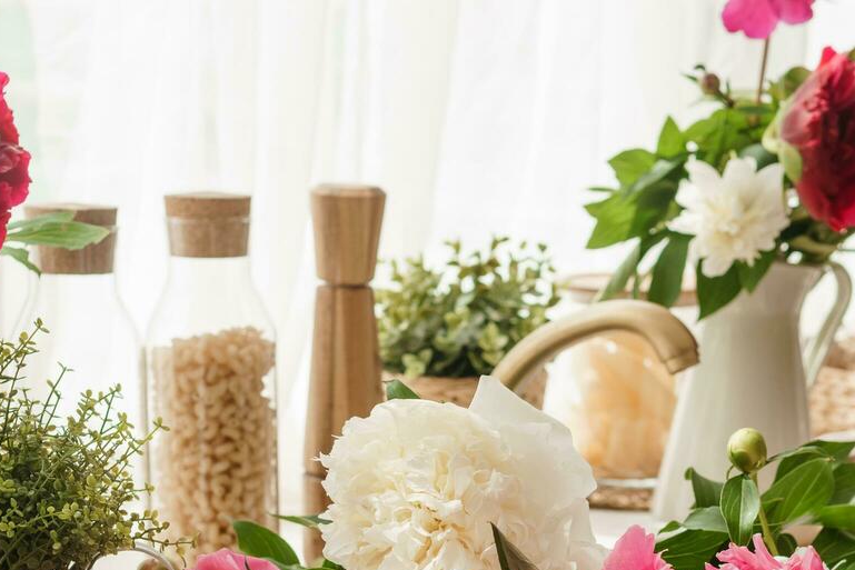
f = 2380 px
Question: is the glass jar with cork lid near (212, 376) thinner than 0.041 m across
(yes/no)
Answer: No

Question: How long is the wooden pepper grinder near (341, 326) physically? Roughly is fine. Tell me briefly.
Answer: Maybe 0.3 m.

